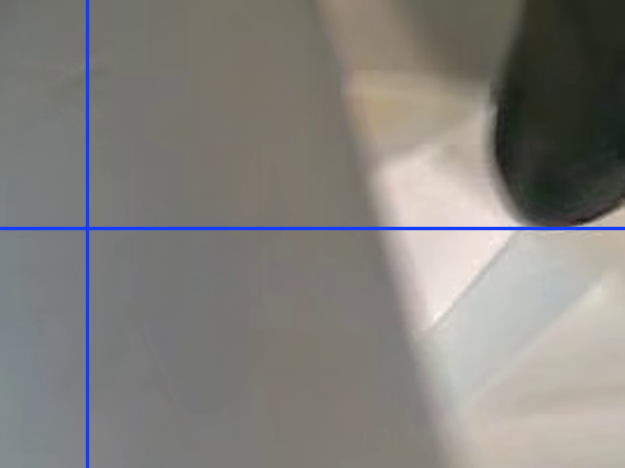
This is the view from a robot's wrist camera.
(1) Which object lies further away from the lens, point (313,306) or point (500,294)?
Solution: point (500,294)
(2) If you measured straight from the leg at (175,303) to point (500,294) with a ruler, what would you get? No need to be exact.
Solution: 14 inches
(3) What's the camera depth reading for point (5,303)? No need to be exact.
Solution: 3 inches
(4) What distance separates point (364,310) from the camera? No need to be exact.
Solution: 3 inches
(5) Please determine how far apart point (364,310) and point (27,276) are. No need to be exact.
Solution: 1 inch
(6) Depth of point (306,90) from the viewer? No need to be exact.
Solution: 3 inches
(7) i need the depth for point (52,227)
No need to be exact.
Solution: 3 inches
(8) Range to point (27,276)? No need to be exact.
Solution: 3 inches
